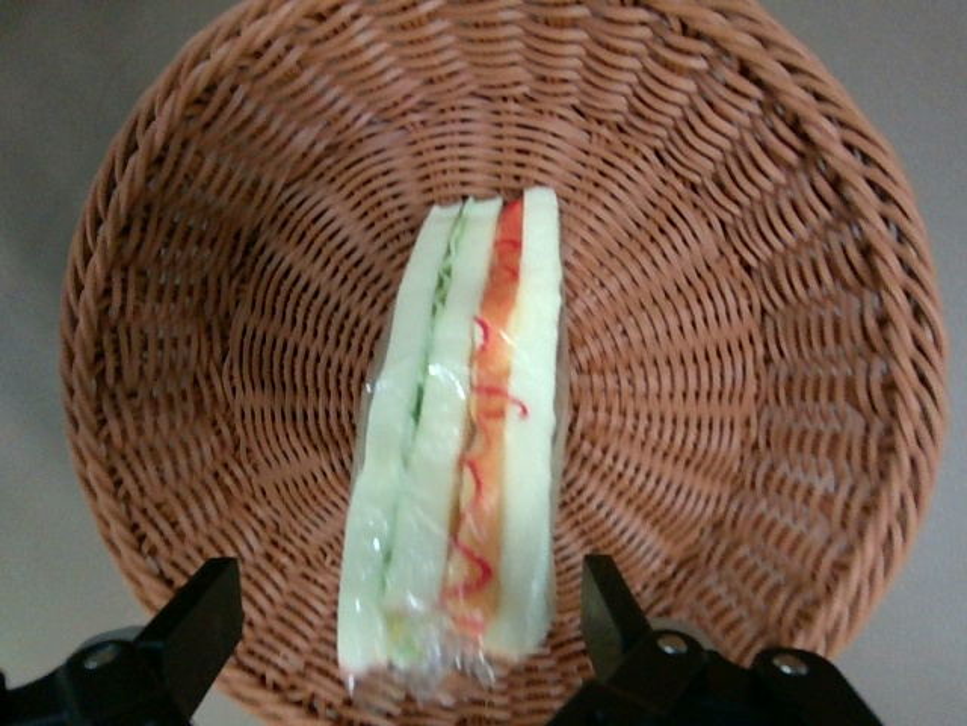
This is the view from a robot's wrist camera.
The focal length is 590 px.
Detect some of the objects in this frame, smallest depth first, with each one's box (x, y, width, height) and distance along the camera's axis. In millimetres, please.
1. wrapped sandwich: [338, 188, 224, 496]; 137 mm
2. brown wicker basket: [62, 0, 884, 724]; 224 mm

